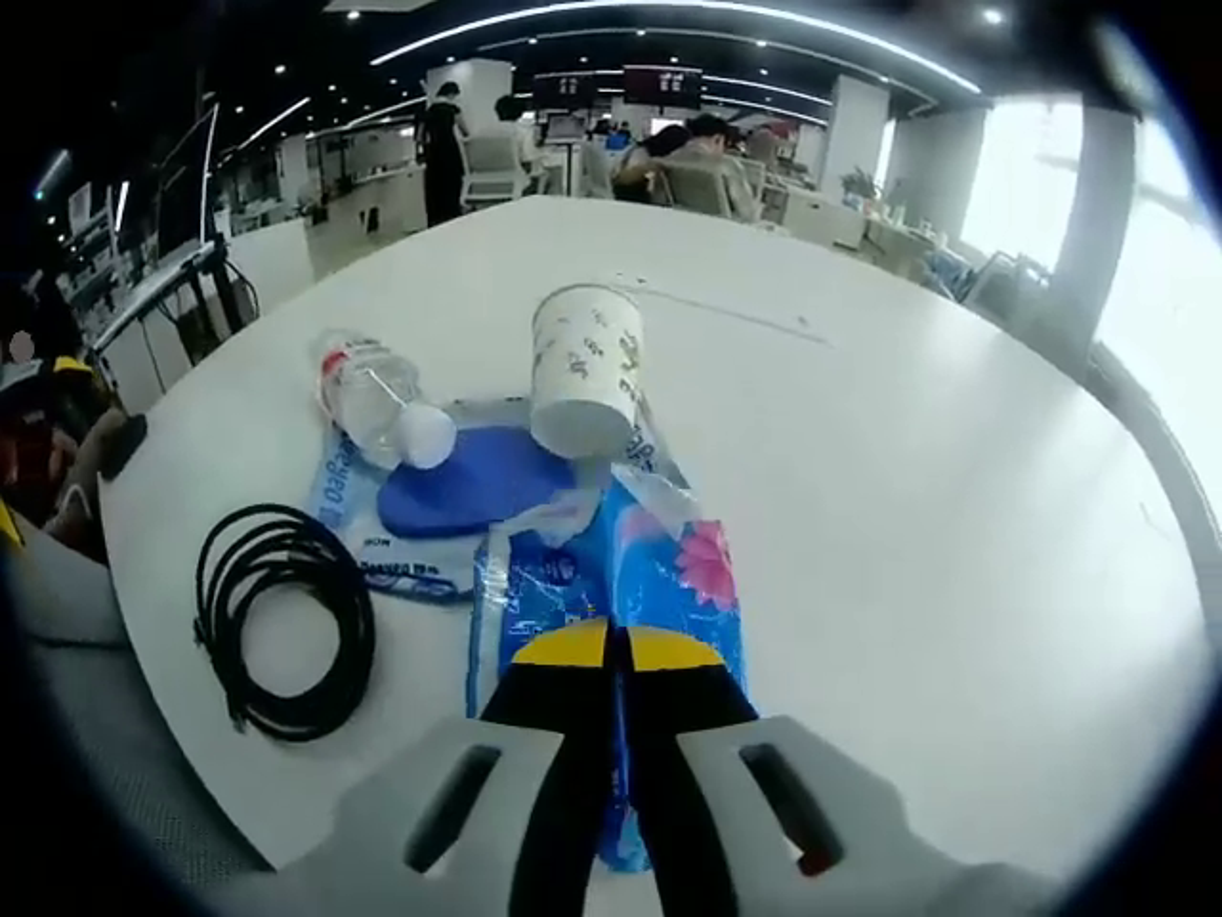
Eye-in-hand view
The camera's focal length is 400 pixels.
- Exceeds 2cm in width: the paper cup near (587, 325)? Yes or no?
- yes
